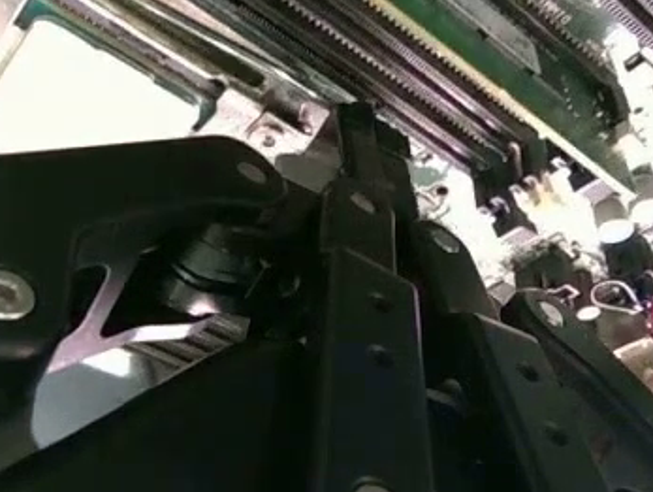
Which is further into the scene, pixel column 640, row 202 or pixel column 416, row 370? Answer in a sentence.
Pixel column 640, row 202 is the more distant one.
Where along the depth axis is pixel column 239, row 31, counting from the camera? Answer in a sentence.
I'd estimate 14.6 cm.
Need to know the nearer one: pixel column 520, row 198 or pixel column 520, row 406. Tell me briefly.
Pixel column 520, row 406, I think.
